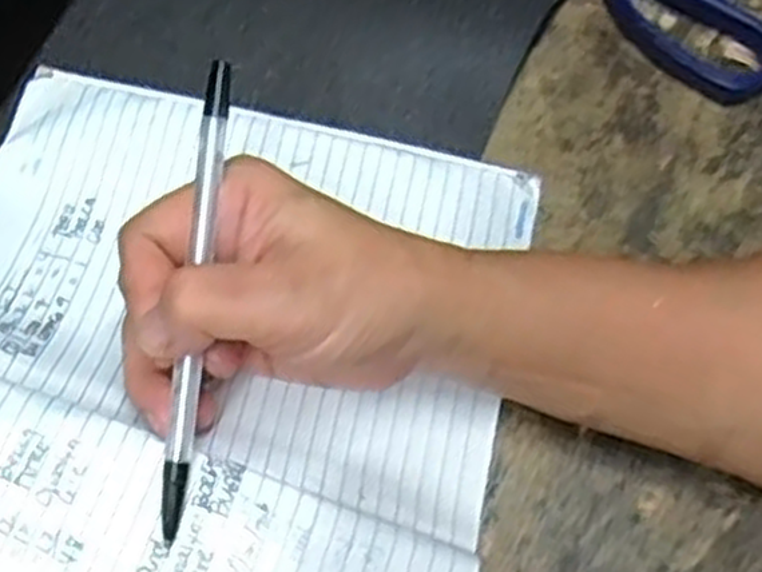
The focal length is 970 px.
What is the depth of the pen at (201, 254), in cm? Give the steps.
Edge pixels: (222, 60), (167, 546)
True size across the view ≈ 14.3 cm
Apparent size = √((222 - 167)² + (546 - 60)²) = 489 px
Depth = focal length · true size / apparent size = 970 · 14.3 / 489 = 28.4 cm
